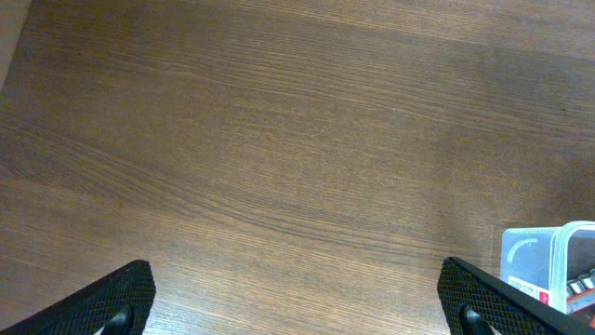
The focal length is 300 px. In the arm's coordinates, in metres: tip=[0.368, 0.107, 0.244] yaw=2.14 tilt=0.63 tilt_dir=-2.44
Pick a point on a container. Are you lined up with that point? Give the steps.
Container: pixel (548, 254)
Where the gripper would land if lowered vertically: (317, 235)
Error right in the picture ~ 0.188 m
Error up in the picture ~ -0.009 m
Picture right, in the arm's axes = (cos(yaw), sin(yaw)) = (cos(2.14), sin(2.14)) = (-0.539, 0.842)
Picture up, in the arm's axes = (-sin(yaw), cos(yaw)) = (-0.842, -0.539)
Move = error right * picture right + error up * picture up = 0.188 * (-0.539, 0.842) + (-0.009) * (-0.842, -0.539) = (-0.094, 0.163) m
New position = tip + move = (0.368, 0.107) + (-0.094, 0.163) = (0.274, 0.270) m
Length of the move = sqrt((-0.094)**2 + 0.163**2) = 0.188 m
Lined up (within 0.02 m)? 0.188 >= 0.02, so no
